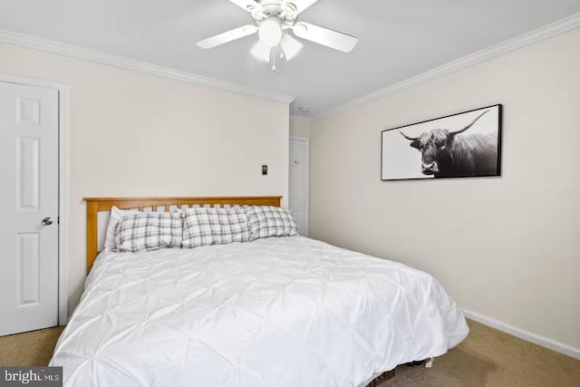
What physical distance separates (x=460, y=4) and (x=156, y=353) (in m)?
2.54

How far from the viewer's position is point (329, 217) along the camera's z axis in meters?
4.23

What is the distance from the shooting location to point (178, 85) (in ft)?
9.73

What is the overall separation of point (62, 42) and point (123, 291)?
88.2 inches

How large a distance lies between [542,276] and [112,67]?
406 cm

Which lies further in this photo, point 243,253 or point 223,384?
point 243,253

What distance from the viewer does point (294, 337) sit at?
4.04 ft

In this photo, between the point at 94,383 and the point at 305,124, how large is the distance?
4.20 metres

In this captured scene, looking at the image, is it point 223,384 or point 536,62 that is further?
point 536,62

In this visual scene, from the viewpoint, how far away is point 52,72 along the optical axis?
95.1 inches

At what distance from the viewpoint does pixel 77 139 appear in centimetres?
251

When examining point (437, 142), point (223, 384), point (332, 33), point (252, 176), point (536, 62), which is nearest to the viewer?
point (223, 384)

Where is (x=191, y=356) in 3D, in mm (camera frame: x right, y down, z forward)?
(-355, 589, 1021)

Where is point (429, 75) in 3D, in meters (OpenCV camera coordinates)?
(1.41, -1.20, 2.87)

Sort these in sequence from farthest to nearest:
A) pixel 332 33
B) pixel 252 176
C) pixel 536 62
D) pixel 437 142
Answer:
pixel 252 176 → pixel 437 142 → pixel 536 62 → pixel 332 33

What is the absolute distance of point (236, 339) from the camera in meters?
1.12

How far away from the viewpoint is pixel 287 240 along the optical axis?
2.80 meters

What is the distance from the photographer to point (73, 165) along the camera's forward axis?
8.18 feet

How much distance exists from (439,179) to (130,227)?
2916 mm

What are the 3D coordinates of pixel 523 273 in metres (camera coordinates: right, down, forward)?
(1.88, 0.64, 2.27)

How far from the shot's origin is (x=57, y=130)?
243cm

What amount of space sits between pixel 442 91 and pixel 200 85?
2511 millimetres

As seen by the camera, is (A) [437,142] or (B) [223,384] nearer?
(B) [223,384]
